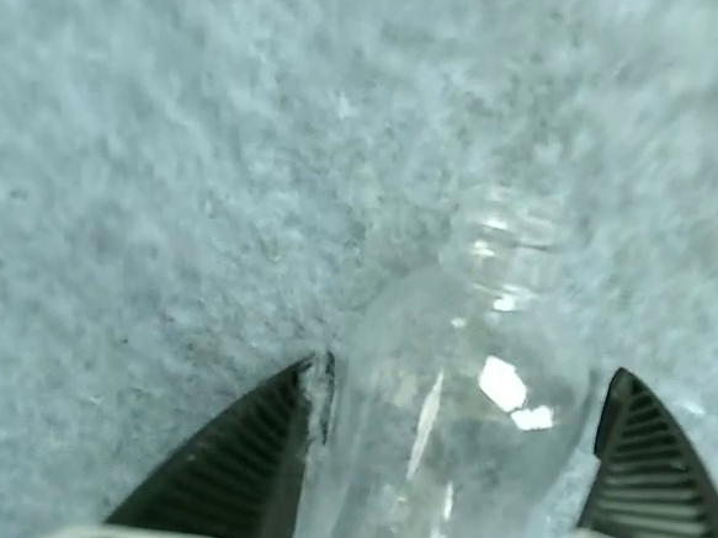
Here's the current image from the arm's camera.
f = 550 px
Seen from the camera, pixel x=703, y=304 lies at a depth of 110 millimeters.
Looking through the camera, pixel x=387, y=129 is about 100 millimeters away.
The straight-line distance between pixel x=703, y=304 and pixel x=637, y=59 is 51 millimeters.
The distance between the lens and pixel x=586, y=310 is 111 millimeters.
In camera coordinates, pixel x=163, y=501 has a depth of 83 millimeters.
